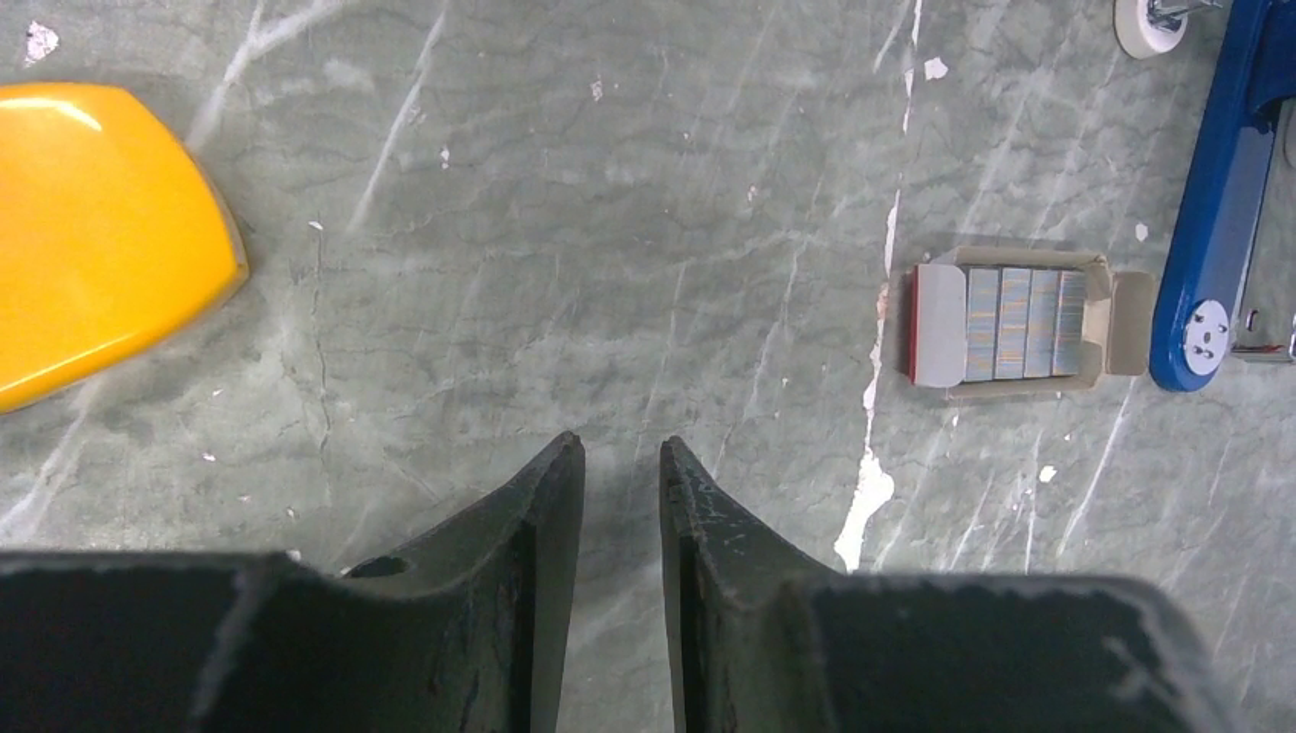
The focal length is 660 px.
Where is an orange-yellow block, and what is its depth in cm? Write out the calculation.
Location: (92, 229)
Edge pixels: (124, 90), (124, 358)
Span in pixels = 358 - 90 = 268 px
True span: about 4.3 cm
Depth = focal length * true span / span in pixels = 660 * 4.3 / 268 = 10.6 cm
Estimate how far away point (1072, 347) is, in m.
0.219
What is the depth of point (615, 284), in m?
0.158
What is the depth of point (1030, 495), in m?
0.228
